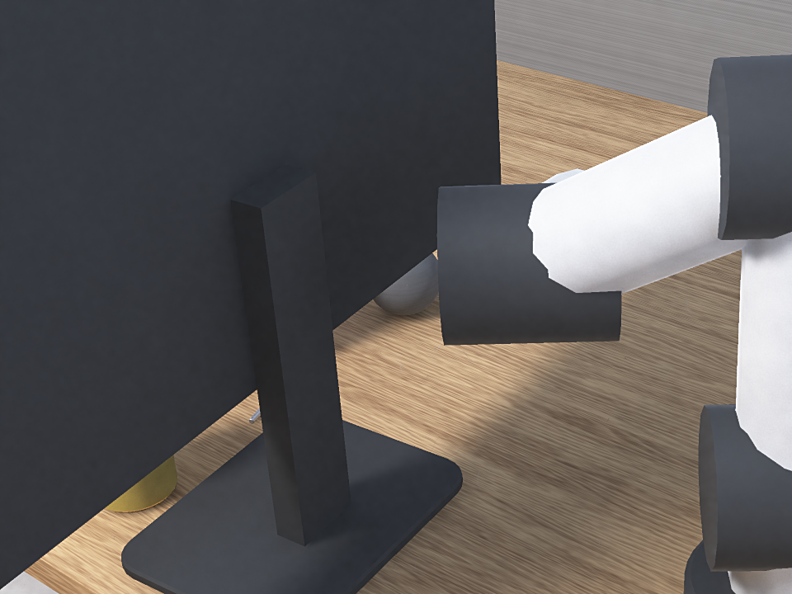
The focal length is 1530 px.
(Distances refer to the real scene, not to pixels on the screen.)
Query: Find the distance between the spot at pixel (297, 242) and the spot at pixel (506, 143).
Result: 69.2 cm.
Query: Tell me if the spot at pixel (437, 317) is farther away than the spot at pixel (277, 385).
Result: Yes.
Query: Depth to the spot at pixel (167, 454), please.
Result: 97.1 cm.
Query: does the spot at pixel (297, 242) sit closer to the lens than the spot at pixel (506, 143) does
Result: Yes.
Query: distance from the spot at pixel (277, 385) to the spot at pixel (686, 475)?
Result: 32.6 cm.
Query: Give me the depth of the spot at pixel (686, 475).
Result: 113.6 cm.
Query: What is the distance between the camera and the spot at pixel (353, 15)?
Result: 101.5 cm.
